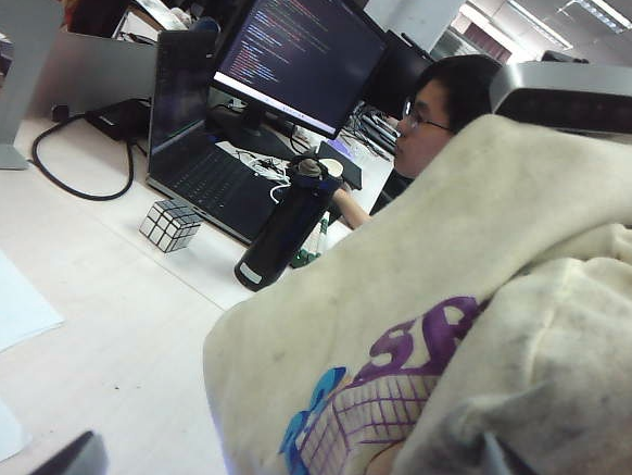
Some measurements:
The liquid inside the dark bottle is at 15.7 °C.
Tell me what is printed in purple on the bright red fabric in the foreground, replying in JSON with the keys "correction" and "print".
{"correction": "The fabric in the foreground is cream, not bright red.", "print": "large letters and a crosshatched design"}
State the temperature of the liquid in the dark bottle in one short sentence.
The liquid in the dark bottle is at 15.7 °C.
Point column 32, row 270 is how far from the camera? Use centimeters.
59.9 centimeters
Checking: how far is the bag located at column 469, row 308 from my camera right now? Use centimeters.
13.7 centimeters
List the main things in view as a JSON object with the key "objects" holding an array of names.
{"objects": ["laptop", "monitor", "puzzle cube", "dark bottle", "cream fabric with a printed design", "person wearing glasses", "cables", "paper", "desk"]}
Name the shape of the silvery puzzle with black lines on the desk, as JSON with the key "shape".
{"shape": "cube"}
